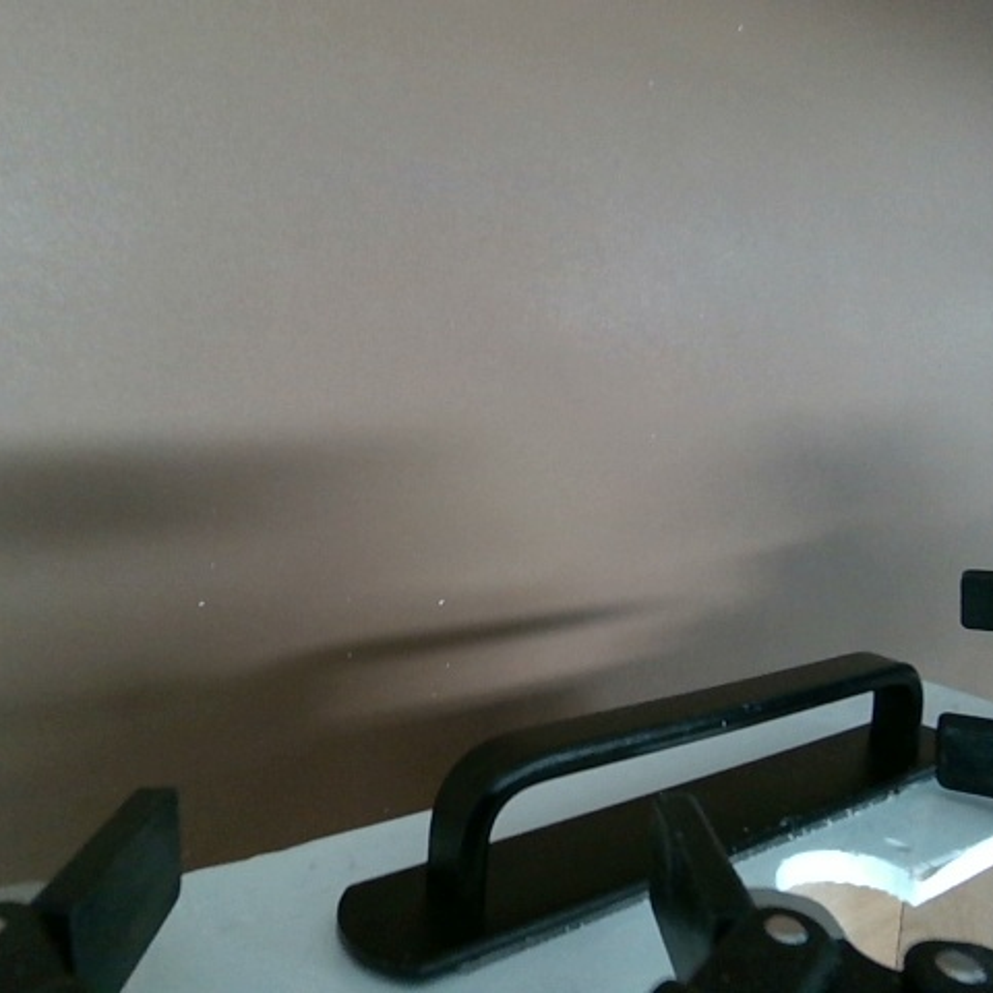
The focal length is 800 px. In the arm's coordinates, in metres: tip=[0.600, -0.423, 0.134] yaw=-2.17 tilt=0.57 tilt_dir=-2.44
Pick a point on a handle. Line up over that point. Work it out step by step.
Handle: at (518, 760)
Going straight down, the gripper lands at: (224, 605)
Offset right in the image ≈ 0.025 m
Offset up in the image ≈ 0.004 m
Image right, in the arm's axes = (cos(yaw), sin(yaw)) = (cos(-2.17), sin(-2.17)) = (-0.564, -0.826)
Image up, in the arm's axes = (-sin(yaw), cos(yaw)) = (0.826, -0.564)
Move = offset right * image right + offset up * image up = 0.025 * (-0.564, -0.826) + 0.004 * (0.826, -0.564) = (-0.011, -0.023) m
New position = tip + move = (0.600, -0.423) + (-0.011, -0.023) = (0.589, -0.446) m
Distance to move = sqrt((-0.011)^2 + (-0.023)^2) = 0.025 m
Already lined up (within 0.02 m)? 0.025 >= 0.02, so no
